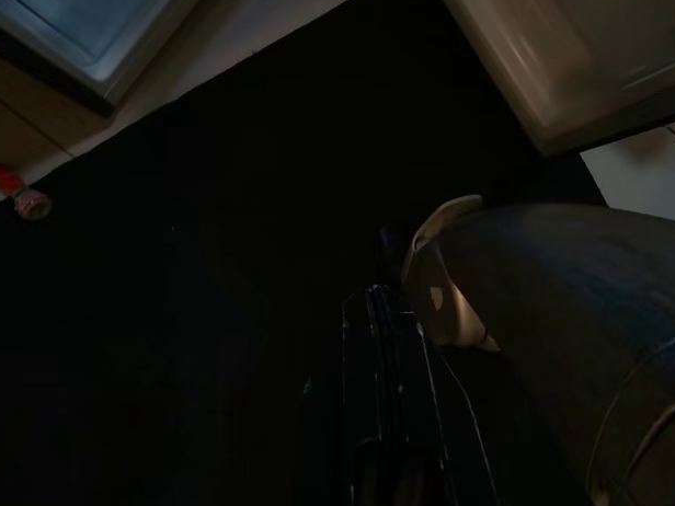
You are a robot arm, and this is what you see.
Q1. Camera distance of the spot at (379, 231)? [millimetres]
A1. The camera is 622 millimetres from the spot at (379, 231).

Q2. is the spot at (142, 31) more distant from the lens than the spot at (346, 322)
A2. Yes.

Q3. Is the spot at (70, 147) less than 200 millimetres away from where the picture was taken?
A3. No.

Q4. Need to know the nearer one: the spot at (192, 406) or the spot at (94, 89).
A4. The spot at (94, 89) is nearer the lens.

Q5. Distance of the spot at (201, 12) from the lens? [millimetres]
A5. The camera is 606 millimetres from the spot at (201, 12).

